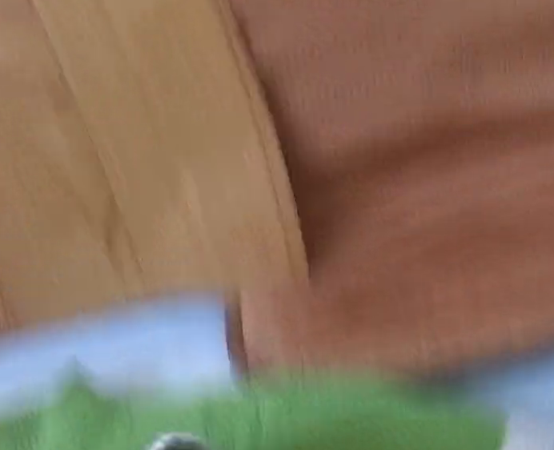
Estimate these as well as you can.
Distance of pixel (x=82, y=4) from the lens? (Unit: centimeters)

Roughly 27.8 centimeters from the viewpoint.

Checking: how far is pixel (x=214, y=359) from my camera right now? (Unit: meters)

I'd estimate 0.274 meters.

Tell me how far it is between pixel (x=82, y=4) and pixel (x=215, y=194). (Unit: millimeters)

120 millimeters or so.

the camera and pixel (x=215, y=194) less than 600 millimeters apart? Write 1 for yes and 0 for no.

1

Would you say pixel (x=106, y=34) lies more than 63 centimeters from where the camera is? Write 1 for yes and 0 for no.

0

